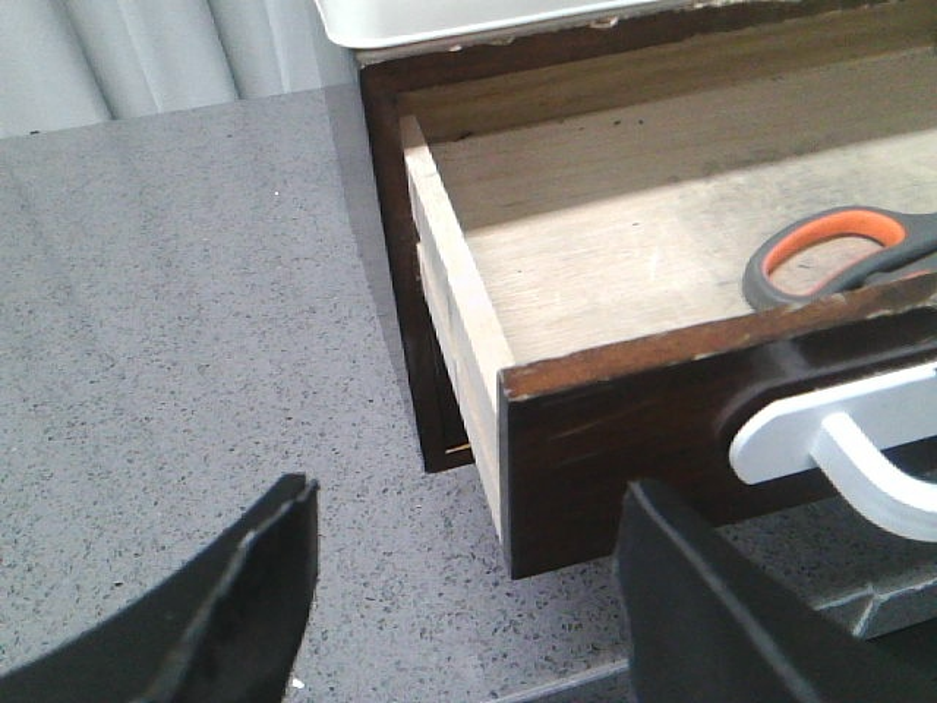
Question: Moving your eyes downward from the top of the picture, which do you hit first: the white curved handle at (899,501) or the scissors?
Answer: the scissors

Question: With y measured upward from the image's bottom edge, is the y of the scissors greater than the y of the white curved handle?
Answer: yes

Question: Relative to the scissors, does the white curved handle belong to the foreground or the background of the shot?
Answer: the foreground

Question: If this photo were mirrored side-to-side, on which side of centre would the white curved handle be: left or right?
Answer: left

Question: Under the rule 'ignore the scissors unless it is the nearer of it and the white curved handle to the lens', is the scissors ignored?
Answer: yes

